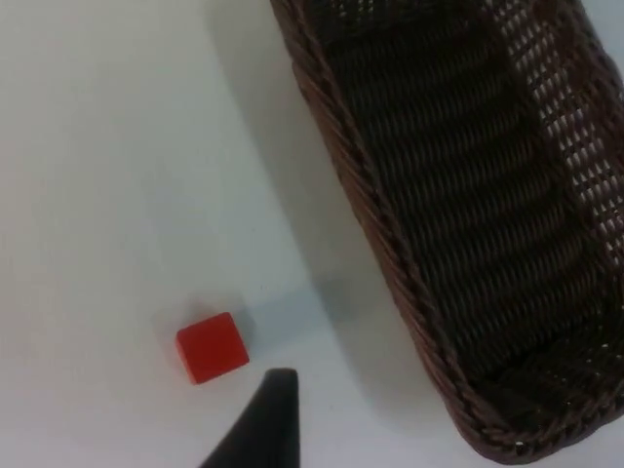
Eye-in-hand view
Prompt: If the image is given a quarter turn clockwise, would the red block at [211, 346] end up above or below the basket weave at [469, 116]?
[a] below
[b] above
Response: [b] above

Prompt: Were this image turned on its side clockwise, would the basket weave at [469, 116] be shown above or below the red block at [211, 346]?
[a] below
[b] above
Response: [a] below

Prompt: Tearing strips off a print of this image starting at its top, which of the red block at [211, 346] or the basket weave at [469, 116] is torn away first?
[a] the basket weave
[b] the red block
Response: [a] the basket weave

